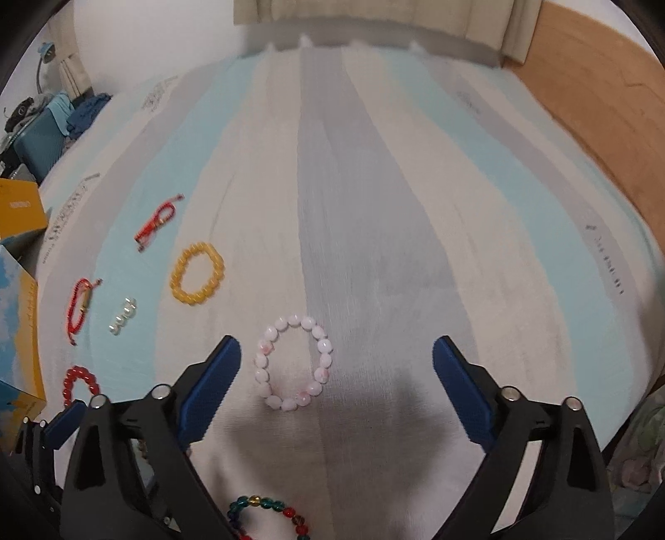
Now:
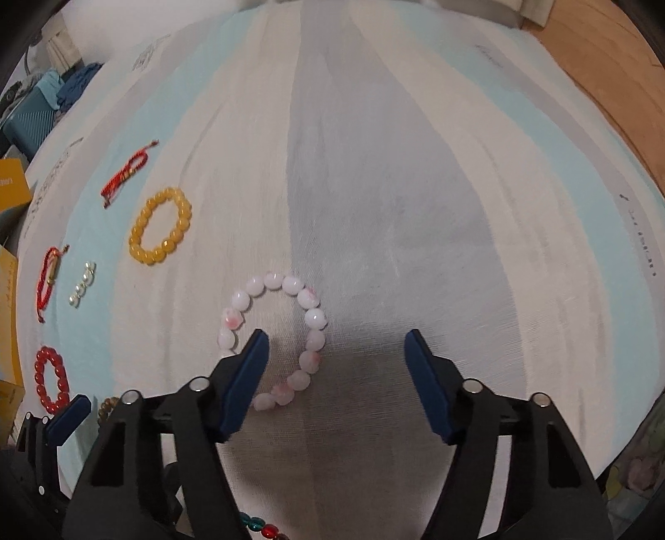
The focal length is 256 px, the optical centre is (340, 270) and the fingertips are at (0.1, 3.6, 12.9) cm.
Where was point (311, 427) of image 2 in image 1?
[324, 424]
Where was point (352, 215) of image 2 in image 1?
[349, 271]
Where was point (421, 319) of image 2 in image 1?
[400, 346]
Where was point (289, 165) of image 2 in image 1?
[300, 230]
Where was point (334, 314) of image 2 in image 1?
[338, 343]
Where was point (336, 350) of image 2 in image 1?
[340, 368]
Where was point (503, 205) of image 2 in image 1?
[467, 255]
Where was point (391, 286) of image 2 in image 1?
[378, 322]
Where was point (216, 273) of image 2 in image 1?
[250, 314]
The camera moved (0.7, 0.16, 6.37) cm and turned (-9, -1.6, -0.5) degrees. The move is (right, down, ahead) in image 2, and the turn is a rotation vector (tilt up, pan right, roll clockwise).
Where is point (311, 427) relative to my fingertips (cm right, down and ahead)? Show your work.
Match in image 1: (324, 424)
Lens distortion: large, but it has little effect on this depth
With the camera's turn undone = (324, 424) rotated by (9, 1.6, 0.5) degrees = (331, 373)
Disparity in y = 373 - 427 = -54 px
Pixels from centre = 373 - 270 = 103 px
Depth = (focal length * move down - pixels from centre * move ahead) / disparity = (256 * 0.16 - 103 * 6.37) / (-54) = (40.96 - 656.11) / (-54) = -615.15 / (-54) = 11.4 cm
Right of the camera ≈ -1.5 cm
Down from the camera ≈ 8.1 cm
Offset = (right, down, depth) - fingertips = (-1.5, 8.1, 11.4) - (0.1, 3.6, 12.9) = (-1.6, 4.5, -1.5) cm
Would the fingertips close on that exact spot? no
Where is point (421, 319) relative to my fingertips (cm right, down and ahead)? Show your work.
Match in image 1: (400, 346)
Lens distortion: small
With the camera's turn undone = (400, 346) rotated by (9, 1.6, 0.5) degrees = (405, 305)
Disparity in x = 405 - 421 = -16 px
Pixels from centre = 405 - 340 = 65 px
Depth = (focal length * move right - pixels from centre * move ahead) / disparity = (256 * 0.7 - 65 * 6.37) / (-16) = (179.2 - 414.05) / (-16) = -234.85 / (-16) = 14.7 cm
Right of the camera ≈ 4.9 cm
Down from the camera ≈ 3.0 cm
Offset = (right, down, depth) - fingertips = (4.9, 3.0, 14.7) - (0.1, 3.6, 12.9) = (4.8, -0.6, 1.8) cm
Would the fingertips close on that exact spot? no
